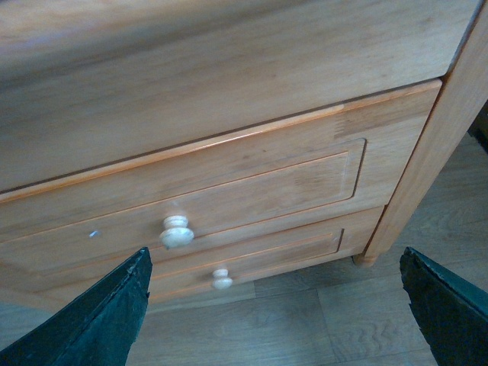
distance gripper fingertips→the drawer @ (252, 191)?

4.7 inches.

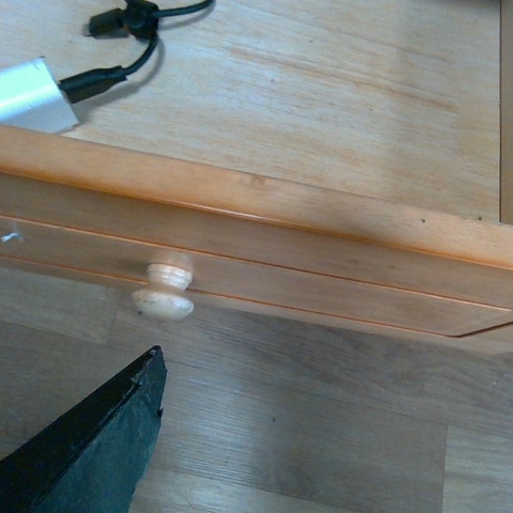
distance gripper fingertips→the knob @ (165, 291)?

3.6 inches.

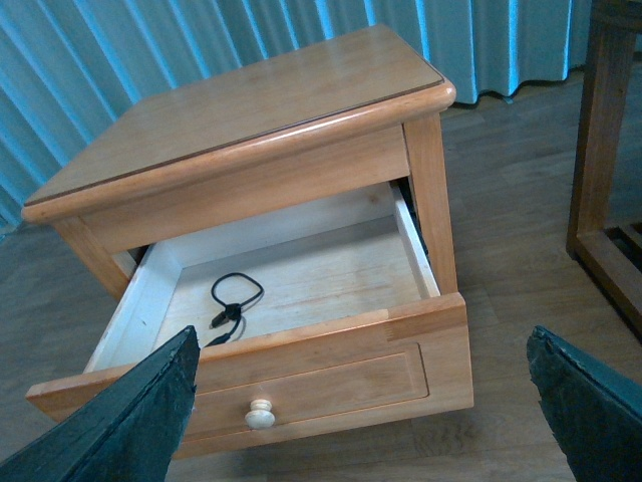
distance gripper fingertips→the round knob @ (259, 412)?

10.5 inches.

